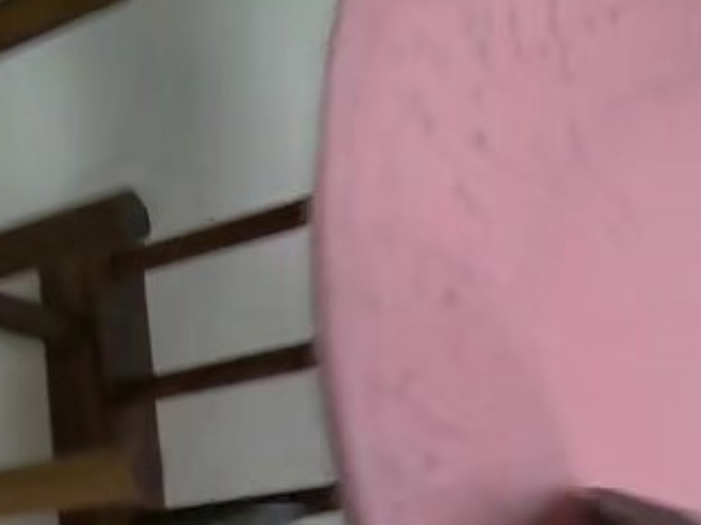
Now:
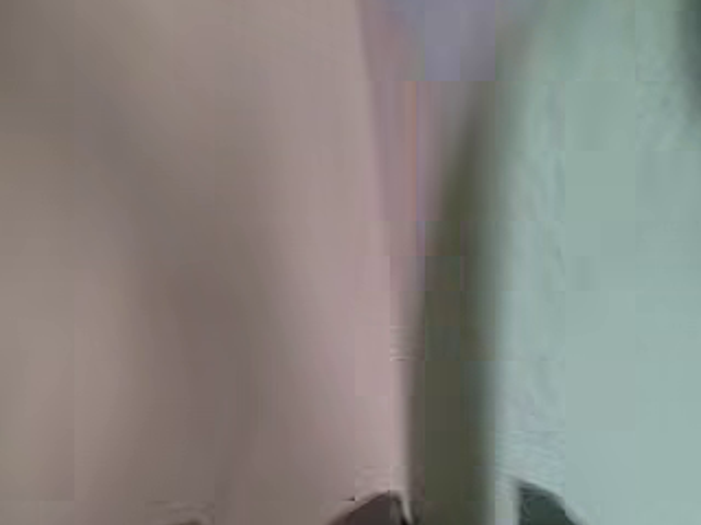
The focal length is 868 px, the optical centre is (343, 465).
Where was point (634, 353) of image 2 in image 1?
out of view
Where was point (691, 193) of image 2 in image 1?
out of view
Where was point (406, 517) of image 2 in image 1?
on the gripper
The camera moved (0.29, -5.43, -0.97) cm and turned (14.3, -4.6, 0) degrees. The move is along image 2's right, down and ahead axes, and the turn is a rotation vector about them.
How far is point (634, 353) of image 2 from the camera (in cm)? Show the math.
In image 1: out of view, so can't triangulate
Depth ≈ 12.5 cm
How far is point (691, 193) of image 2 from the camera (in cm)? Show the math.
In image 1: out of view, so can't triangulate
Depth ≈ 13.1 cm
